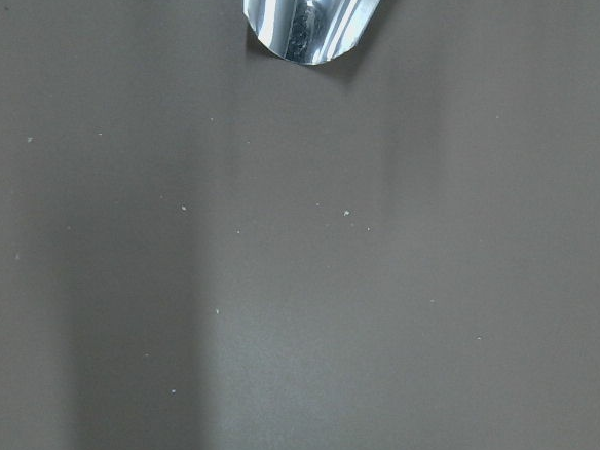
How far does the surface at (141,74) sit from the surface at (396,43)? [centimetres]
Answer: roughly 15.9cm
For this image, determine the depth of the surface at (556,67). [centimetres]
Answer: Approximately 30.1cm.
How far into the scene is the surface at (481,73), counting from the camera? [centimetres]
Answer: Maybe 30.0cm.
